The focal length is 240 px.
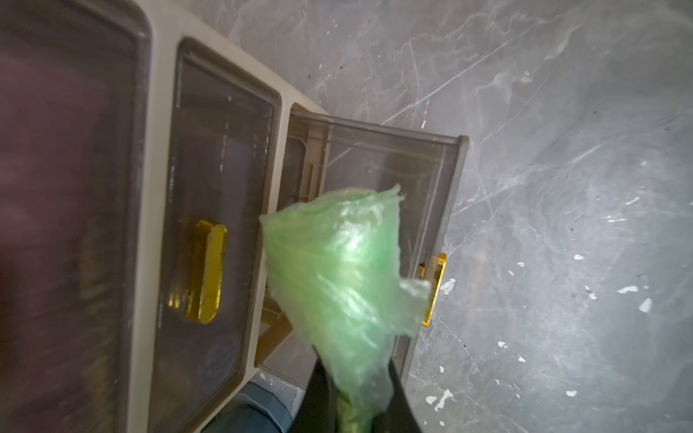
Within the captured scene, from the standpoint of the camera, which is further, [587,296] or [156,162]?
[587,296]

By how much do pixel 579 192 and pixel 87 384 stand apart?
0.29 meters

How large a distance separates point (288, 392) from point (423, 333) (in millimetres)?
170

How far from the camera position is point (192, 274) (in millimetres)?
118

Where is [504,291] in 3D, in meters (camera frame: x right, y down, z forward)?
(0.127, 0.062, 0.197)

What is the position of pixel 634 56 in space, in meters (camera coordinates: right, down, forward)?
(0.192, -0.096, 0.162)

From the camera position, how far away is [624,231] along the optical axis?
0.17m

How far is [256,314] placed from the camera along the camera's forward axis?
0.17 meters

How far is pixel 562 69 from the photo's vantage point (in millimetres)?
174

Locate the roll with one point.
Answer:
(337,270)

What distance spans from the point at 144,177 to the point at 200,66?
0.167 ft

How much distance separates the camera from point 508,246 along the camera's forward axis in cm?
19.3

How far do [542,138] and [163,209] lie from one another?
0.24 metres

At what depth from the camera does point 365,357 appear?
72mm

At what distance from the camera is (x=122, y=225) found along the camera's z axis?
0.09 meters

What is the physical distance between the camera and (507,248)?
0.19m

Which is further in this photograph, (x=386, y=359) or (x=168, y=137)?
(x=168, y=137)

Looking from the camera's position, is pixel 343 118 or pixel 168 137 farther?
pixel 343 118
